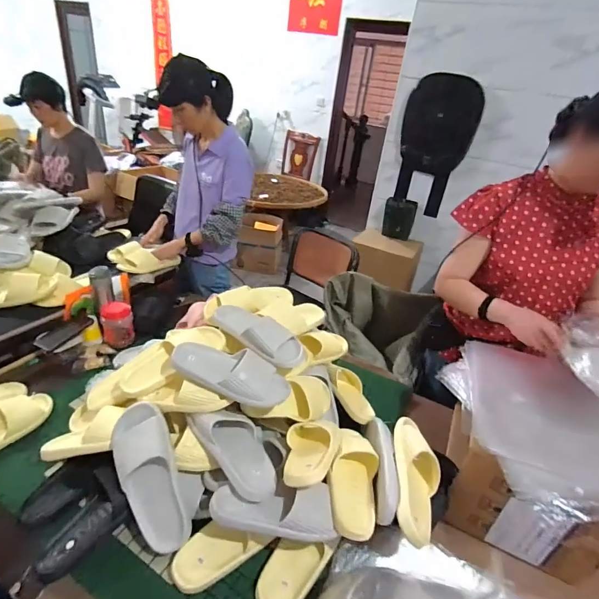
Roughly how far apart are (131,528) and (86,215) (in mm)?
1194

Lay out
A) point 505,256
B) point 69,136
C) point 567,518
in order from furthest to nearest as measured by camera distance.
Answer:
point 69,136 → point 505,256 → point 567,518

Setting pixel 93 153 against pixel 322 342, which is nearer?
pixel 322 342

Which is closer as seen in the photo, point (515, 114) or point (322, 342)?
point (322, 342)

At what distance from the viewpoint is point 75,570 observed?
2.178 ft

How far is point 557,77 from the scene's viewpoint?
1.754 m

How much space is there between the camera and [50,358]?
110.3 centimetres

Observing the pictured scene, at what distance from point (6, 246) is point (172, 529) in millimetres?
1045

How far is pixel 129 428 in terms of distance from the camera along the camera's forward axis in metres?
0.741

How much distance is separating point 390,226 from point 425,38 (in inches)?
40.41

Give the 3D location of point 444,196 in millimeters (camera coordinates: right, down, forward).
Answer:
(874, -620, 2283)

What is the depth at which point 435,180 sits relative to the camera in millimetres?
2275

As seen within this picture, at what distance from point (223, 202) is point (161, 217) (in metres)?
0.320

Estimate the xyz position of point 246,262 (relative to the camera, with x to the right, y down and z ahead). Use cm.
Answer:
(-38.5, -27.1, 274.7)

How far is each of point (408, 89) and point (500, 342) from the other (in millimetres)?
1673

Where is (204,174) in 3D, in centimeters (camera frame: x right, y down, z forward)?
(-35.0, -46.2, 139.5)

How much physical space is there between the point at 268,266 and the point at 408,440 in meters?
2.051

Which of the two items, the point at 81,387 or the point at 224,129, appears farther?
the point at 224,129

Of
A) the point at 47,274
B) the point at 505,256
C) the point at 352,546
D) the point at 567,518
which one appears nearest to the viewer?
the point at 567,518

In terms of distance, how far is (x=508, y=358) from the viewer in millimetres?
906

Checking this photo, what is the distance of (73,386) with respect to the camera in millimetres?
1025

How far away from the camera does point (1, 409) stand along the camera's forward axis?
2.875ft

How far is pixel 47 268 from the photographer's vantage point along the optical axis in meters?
1.251
